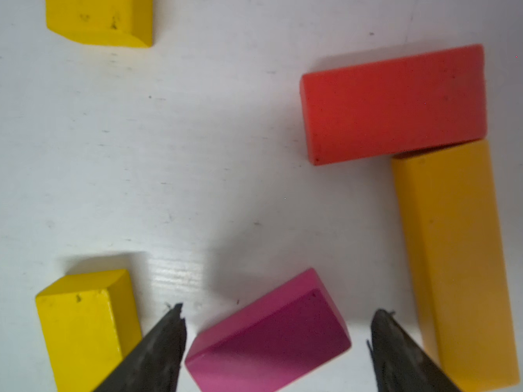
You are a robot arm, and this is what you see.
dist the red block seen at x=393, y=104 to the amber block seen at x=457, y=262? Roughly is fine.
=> approximately 2 inches
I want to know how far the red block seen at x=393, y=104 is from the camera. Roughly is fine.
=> approximately 4 inches
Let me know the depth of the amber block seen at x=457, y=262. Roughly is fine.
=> approximately 4 inches
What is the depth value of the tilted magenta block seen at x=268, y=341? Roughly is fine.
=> approximately 4 inches
